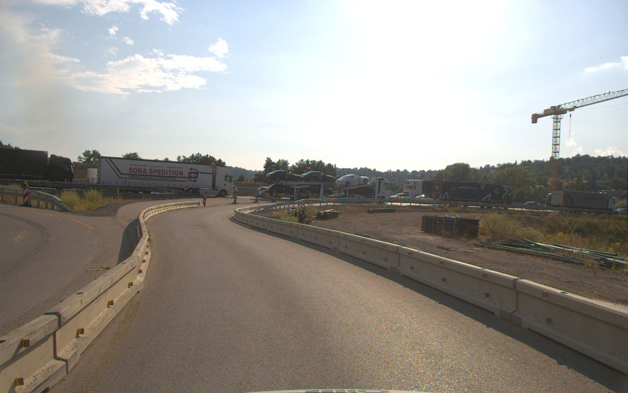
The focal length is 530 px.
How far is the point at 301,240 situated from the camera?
689 inches

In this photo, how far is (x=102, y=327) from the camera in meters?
5.57

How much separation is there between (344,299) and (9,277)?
6231 mm

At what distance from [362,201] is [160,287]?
62.3m

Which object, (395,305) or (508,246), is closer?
(395,305)

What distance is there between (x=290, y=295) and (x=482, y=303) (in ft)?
9.13

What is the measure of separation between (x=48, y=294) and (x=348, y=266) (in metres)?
5.76

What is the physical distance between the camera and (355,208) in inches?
2625

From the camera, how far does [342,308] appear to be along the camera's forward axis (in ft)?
23.2

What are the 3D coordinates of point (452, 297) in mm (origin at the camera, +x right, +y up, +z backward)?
(1982, -1476, -7847)

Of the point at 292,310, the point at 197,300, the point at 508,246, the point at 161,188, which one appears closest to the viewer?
the point at 292,310

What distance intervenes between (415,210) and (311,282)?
2613 inches

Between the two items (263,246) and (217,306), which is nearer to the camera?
(217,306)

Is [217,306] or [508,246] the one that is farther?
[508,246]

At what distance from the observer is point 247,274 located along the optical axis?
10034mm

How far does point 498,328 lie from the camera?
237 inches

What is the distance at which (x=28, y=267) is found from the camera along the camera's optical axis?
10.6 m

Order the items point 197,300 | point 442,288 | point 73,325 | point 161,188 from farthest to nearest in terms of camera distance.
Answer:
point 161,188 → point 442,288 → point 197,300 → point 73,325

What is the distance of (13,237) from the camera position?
16.5m

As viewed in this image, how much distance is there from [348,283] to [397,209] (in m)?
63.7

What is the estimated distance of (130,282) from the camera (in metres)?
7.73

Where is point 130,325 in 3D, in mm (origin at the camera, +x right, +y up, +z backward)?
(-2219, -1477, -6222)

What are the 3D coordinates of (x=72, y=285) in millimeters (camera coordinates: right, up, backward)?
(-4014, -1432, -8580)
